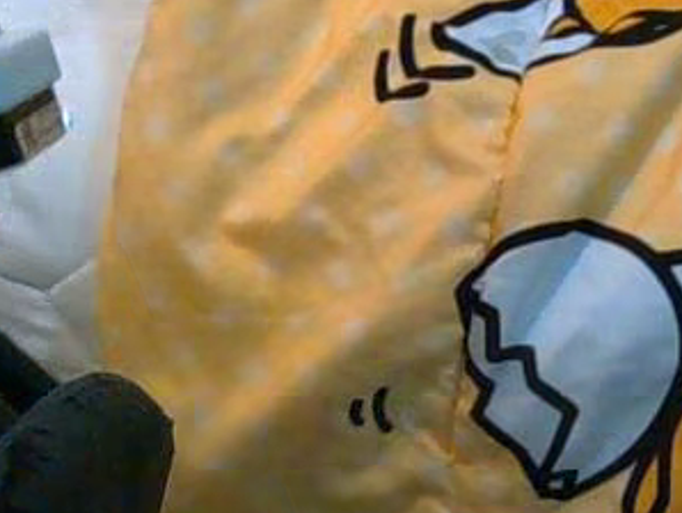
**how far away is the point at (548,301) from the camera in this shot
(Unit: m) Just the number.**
0.341

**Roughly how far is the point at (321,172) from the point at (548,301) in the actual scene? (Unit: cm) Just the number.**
10.2

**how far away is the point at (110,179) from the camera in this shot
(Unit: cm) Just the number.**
41.0

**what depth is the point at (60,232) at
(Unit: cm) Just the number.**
41.2

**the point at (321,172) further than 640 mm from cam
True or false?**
False.

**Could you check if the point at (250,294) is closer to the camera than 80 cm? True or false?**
True.

